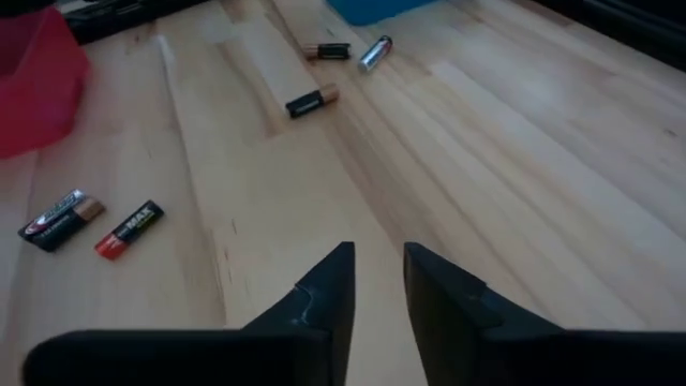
Prompt: Operator question: is the red-and-black AA battery seen at (132, 228) on the right of the gripper? Reply YES or NO.
Response: NO

Prompt: Figure out the three-component gripper-frame offset to the silver battery seen at (382, 46). Roughly is fine. Use a full sentence.
Response: To land the fingertips on the silver battery seen at (382, 46), translate the gripper 24 mm to the right, 73 mm up and 275 mm forward.

Prompt: Tell me how much farther the gripper must advance to line up with the red-and-black AA battery seen at (132, 228). Roughly is fine. Use a full sentence.
Response: Along where the gripper points, the separation between its tips and the red-and-black AA battery seen at (132, 228) is 127 mm.

